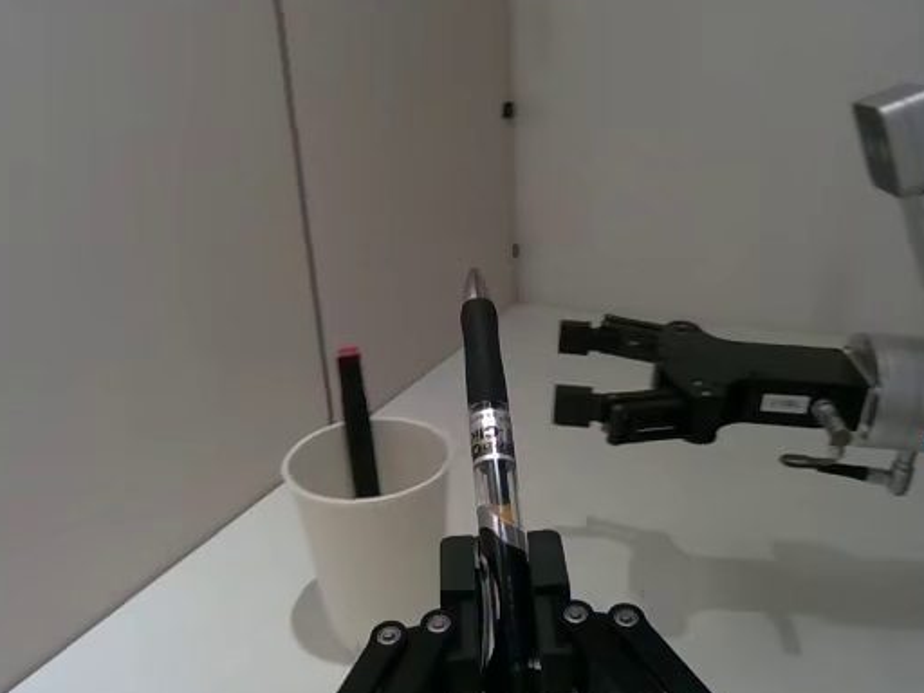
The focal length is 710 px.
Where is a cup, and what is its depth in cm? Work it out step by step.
Location: (372, 545)
Edges: (310, 550), (444, 508)
Apparent size = √((444 − 310)² + (550 − 508)²) = 140 px
True size ≈ 7.1 cm
Distance from the camera = focal length × true size / apparent size = 710 × 7.1 / 140 = 36.0 cm
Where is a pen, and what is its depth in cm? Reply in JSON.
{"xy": [509, 636], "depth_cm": 15.3}
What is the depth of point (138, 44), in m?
0.408
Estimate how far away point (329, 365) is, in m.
0.605
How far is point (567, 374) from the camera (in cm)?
75.6
